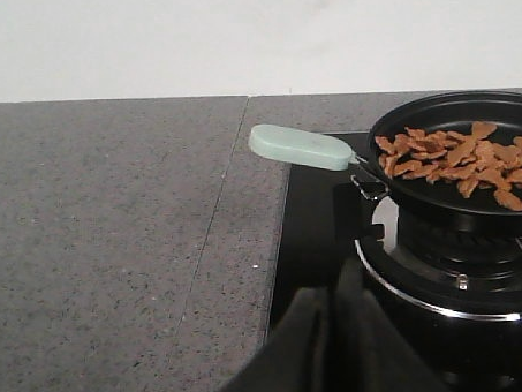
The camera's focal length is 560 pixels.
If this photo were flipped horizontally, which side would the meat be on, left or right? Return JSON.
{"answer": "left"}

If the pale green handle were pushed toward the left edge of the photo, would it get horizontally farther from the meat? Return JSON.
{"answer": "yes"}

